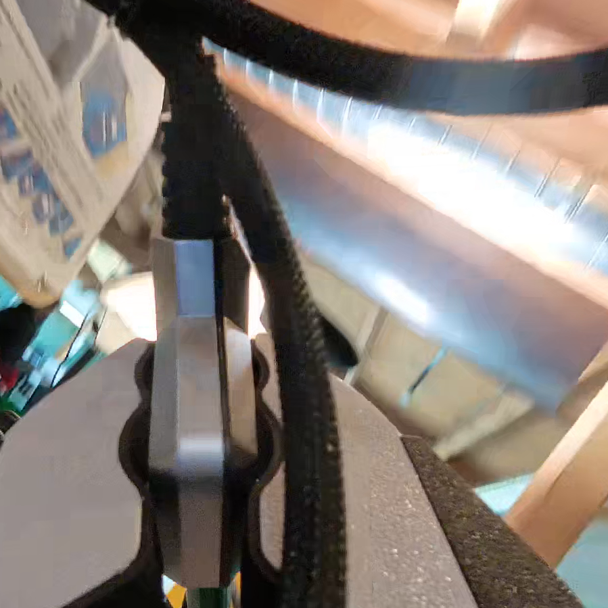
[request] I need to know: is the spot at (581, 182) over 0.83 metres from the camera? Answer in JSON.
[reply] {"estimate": true}
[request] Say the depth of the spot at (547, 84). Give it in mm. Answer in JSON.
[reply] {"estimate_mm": 82}
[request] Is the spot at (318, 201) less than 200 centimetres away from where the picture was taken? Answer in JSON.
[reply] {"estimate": false}
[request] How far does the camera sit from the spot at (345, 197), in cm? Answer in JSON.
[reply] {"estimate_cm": 275.6}
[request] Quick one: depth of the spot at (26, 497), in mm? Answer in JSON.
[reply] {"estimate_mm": 72}
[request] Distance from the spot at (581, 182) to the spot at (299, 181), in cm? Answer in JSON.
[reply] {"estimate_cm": 120.9}
